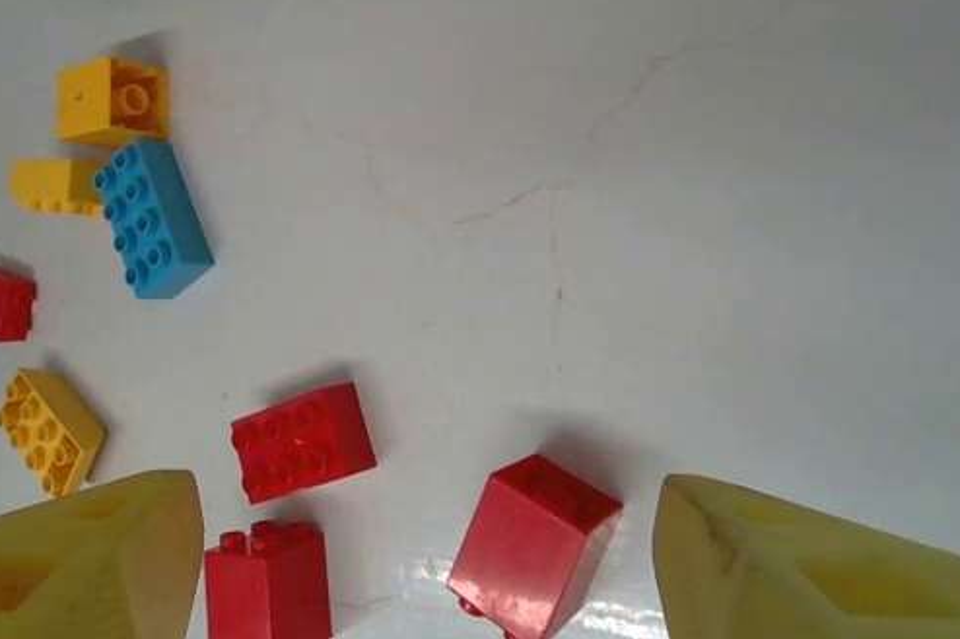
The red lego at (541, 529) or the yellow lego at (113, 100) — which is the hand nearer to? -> the red lego
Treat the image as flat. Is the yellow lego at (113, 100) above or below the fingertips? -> above
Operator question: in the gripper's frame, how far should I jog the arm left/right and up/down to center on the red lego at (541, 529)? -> 0.031 m right and 0.092 m down
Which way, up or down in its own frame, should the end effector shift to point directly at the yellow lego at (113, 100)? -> down
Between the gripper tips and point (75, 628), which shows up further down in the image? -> point (75, 628)
